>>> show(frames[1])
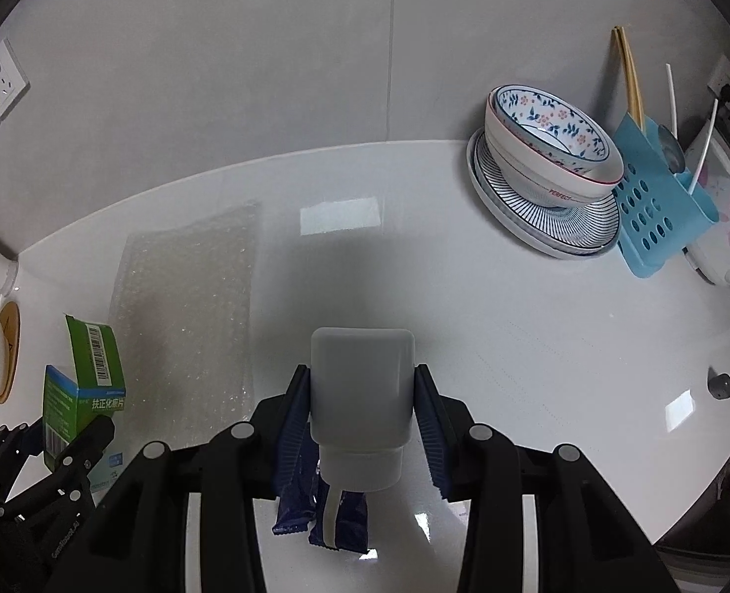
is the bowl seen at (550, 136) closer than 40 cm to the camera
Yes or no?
yes

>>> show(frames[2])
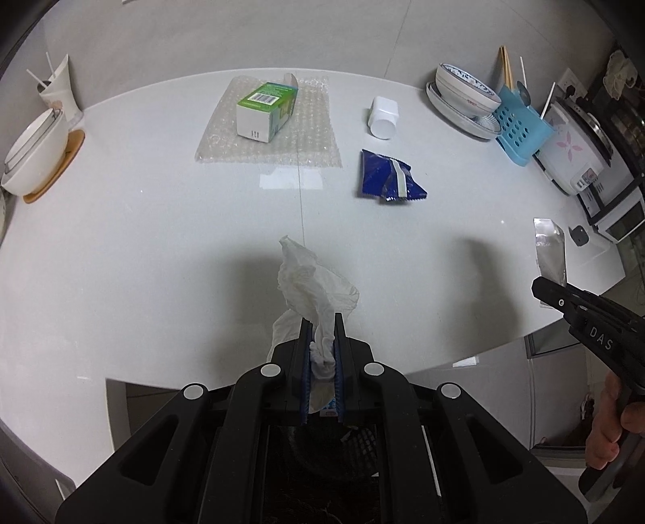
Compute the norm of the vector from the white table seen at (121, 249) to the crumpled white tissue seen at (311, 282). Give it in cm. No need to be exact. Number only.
21

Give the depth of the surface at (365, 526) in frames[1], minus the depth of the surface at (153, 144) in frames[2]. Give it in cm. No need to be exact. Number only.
-10

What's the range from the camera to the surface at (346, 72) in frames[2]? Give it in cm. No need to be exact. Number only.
41

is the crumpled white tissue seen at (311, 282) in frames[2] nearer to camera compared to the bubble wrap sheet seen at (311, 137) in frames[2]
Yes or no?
yes

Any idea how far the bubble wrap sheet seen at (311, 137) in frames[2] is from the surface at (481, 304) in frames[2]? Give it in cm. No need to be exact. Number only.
29

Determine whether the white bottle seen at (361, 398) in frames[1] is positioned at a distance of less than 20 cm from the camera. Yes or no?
yes

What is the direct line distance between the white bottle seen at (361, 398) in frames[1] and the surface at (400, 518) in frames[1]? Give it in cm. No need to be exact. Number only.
15

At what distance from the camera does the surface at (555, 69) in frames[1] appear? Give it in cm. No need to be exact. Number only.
21

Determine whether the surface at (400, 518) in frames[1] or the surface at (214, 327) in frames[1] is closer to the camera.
surface at (400, 518) in frames[1]

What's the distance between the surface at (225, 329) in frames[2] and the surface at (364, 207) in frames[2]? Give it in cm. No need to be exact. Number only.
18

